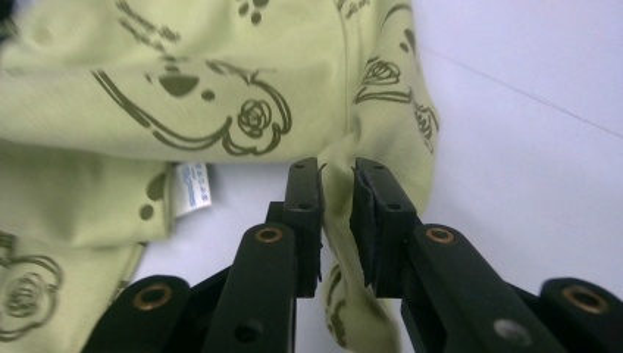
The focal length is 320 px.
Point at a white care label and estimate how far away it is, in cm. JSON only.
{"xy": [193, 189], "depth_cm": 15.9}
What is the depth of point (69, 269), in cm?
15.1
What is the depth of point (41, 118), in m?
0.109
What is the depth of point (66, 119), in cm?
11.1
